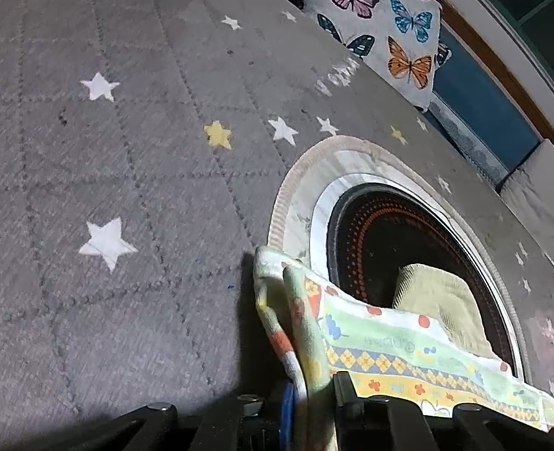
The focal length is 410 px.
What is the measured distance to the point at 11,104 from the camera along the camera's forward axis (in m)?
0.17

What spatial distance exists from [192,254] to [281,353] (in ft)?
0.20

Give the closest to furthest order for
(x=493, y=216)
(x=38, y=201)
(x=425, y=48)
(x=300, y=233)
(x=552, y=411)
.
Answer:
(x=38, y=201)
(x=300, y=233)
(x=552, y=411)
(x=493, y=216)
(x=425, y=48)

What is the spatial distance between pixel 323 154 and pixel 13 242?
0.23 m

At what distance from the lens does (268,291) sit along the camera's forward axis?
0.18 metres

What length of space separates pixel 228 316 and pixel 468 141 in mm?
1943

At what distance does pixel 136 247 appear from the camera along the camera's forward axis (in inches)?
6.68

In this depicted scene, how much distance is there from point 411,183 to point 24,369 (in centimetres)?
35.7

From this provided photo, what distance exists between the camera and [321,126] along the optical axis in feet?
1.08

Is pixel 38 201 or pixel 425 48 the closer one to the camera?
pixel 38 201

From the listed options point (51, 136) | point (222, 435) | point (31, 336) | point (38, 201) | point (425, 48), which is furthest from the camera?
point (425, 48)

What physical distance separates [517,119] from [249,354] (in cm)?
201.2

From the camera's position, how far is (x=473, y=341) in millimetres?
262

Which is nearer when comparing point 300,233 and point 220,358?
point 220,358

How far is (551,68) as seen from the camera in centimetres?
217.3

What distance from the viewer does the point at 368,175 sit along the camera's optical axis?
0.34 m

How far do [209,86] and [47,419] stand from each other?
22.5 cm

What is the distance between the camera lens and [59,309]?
135 mm

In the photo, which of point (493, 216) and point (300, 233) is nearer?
point (300, 233)

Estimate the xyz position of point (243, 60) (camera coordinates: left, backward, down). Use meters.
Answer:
(0.029, -0.320, -0.136)

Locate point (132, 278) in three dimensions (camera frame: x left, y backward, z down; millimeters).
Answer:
(59, -161, 20)

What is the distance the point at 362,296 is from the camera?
9.71 inches

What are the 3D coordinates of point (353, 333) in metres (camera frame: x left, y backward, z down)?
(-0.037, -0.193, 0.052)
